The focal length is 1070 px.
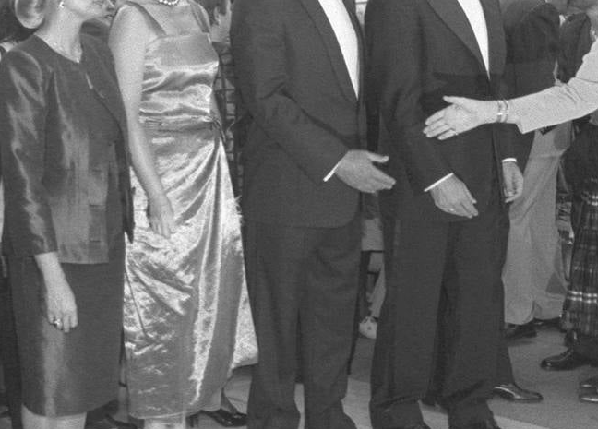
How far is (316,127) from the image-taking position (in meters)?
3.21

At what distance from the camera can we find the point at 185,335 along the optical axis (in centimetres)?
329

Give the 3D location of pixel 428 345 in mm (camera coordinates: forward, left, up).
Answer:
(3516, -422, -428)

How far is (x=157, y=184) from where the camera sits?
3.09 m

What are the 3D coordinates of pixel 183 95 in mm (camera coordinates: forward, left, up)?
(3183, 348, 358)

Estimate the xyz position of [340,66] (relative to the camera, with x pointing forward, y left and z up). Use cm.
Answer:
(329, -13, 46)

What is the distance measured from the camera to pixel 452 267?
3.57 metres

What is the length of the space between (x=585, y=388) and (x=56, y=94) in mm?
2462

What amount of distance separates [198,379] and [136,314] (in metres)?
0.29

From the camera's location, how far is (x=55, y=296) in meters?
2.62

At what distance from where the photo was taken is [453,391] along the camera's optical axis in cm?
359

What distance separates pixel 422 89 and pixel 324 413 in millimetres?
1088

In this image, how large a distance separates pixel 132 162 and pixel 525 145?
1.76 metres

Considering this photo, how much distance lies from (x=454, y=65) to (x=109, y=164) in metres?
1.22

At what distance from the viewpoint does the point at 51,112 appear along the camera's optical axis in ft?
8.67

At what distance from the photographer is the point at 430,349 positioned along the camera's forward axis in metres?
3.52

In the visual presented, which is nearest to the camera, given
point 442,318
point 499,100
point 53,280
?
point 53,280

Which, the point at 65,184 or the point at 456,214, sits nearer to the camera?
the point at 65,184

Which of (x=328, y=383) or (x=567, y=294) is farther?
(x=567, y=294)

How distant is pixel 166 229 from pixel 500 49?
4.14ft

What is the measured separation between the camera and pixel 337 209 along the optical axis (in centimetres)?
330

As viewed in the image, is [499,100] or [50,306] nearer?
[50,306]

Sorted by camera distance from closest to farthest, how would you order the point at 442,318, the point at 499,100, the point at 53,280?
the point at 53,280 → the point at 499,100 → the point at 442,318
